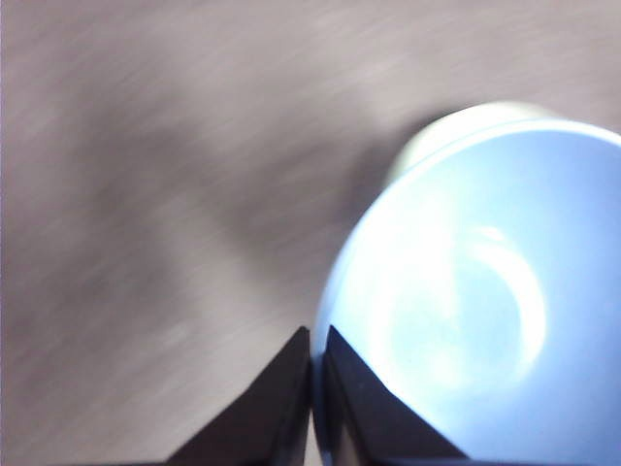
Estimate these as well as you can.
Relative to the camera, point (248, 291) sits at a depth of 11.3 inches.
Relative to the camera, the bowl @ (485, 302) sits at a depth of 6.5 inches.
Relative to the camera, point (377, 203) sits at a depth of 4.6 inches.
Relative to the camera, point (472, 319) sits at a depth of 6.5 inches.
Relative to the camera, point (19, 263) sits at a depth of 10.1 inches.
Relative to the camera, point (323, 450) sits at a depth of 4.1 inches.
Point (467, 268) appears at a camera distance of 6.4 inches.
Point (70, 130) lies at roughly 11.1 inches from the camera.
